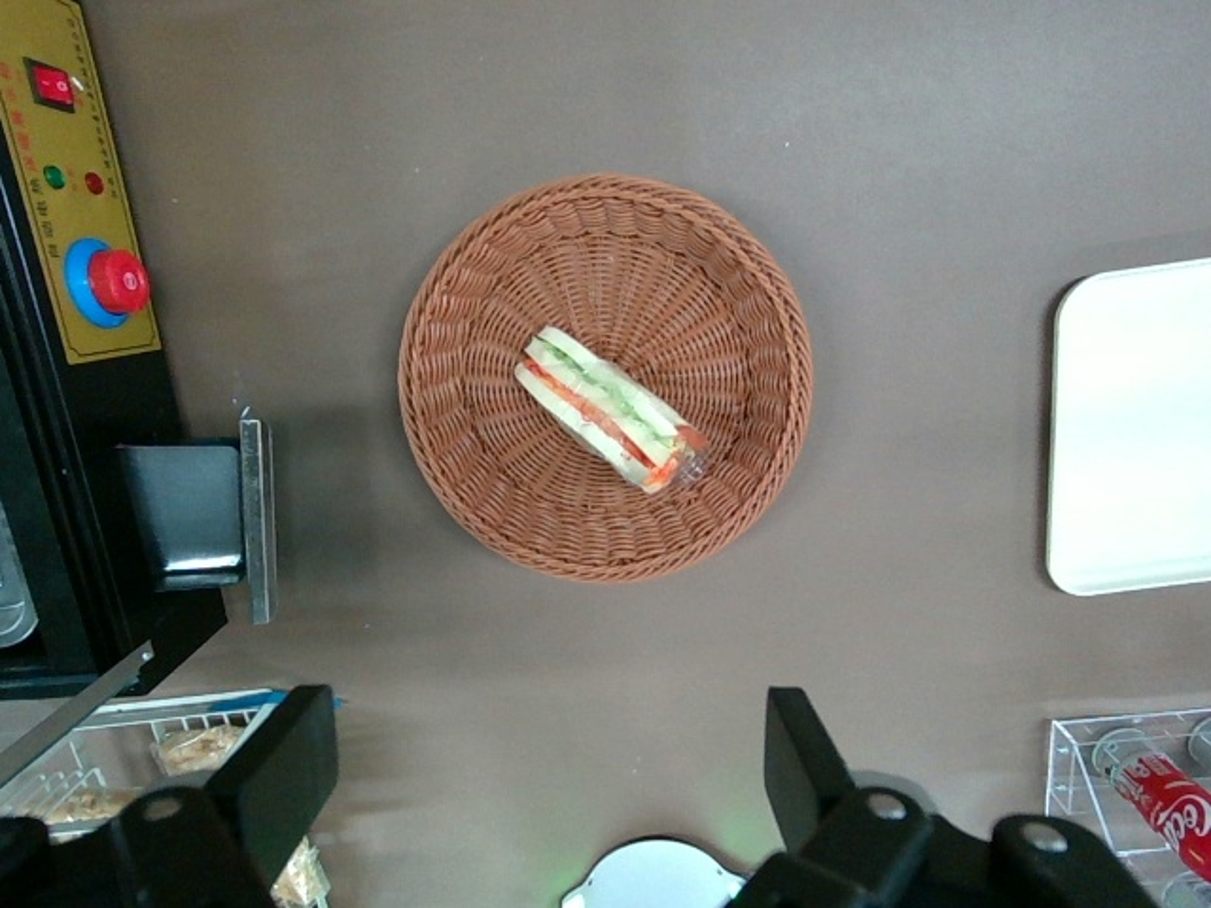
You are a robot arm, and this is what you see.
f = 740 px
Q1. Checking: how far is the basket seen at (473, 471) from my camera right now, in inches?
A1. about 22 inches

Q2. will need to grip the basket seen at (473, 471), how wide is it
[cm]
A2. about 29 centimetres

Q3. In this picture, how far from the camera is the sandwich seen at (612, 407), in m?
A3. about 0.48 metres

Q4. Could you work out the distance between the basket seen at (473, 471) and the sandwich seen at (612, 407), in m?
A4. about 0.14 metres

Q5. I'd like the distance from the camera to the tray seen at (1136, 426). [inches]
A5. about 23 inches

